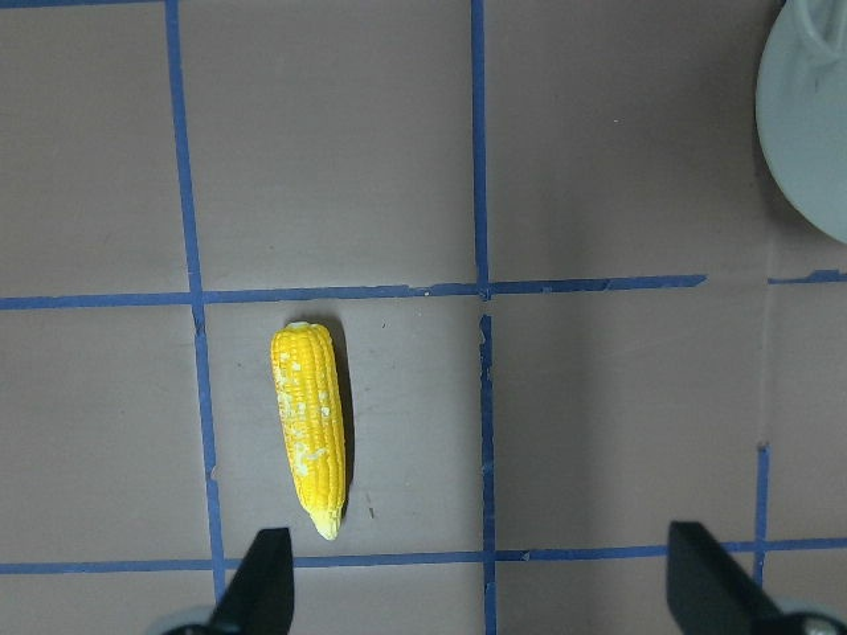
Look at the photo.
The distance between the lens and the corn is 18.7 in.
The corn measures 1.9 in across.
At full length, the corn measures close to 7.3 in.
